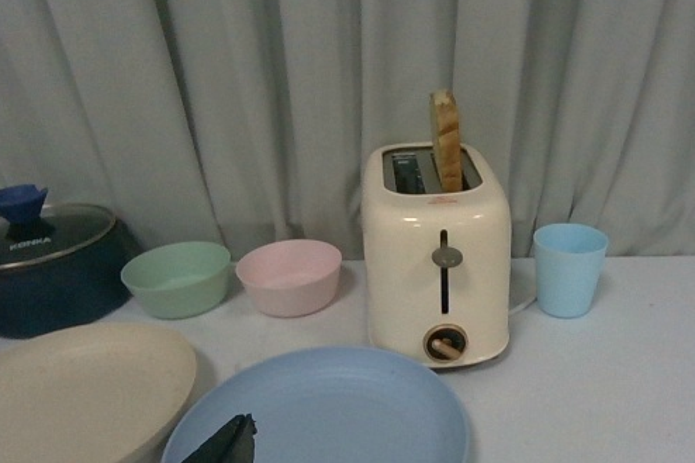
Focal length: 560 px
In the gripper's forward direction, the gap from the tips to the blue plate located at [362, 441] measures 24.9cm.
In the gripper's frame, the blue plate located at [362, 441] sits relative to its pointing line, up or down, at 25.4cm down.
